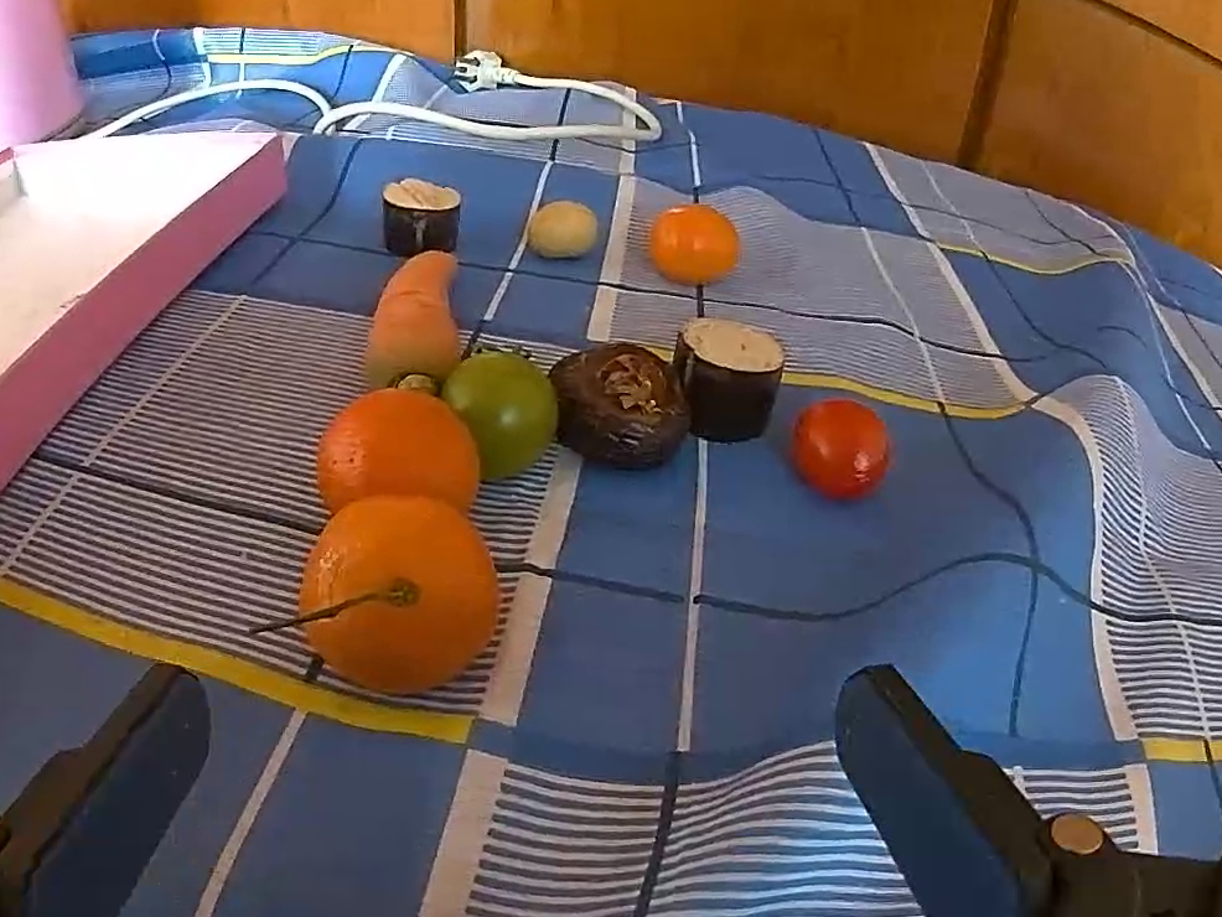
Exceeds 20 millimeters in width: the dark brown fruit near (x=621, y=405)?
yes

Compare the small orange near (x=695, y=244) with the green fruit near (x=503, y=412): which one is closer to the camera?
Pretty sure it's the green fruit.

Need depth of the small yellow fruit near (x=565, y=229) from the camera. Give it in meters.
That's 0.305 meters.

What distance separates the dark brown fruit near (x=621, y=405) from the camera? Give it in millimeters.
About 204 millimeters from the camera.

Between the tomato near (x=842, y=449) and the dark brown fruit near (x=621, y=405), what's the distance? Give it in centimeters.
Somewhere around 6.5 centimeters.

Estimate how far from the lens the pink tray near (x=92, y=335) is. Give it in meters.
Somewhere near 0.215 meters.

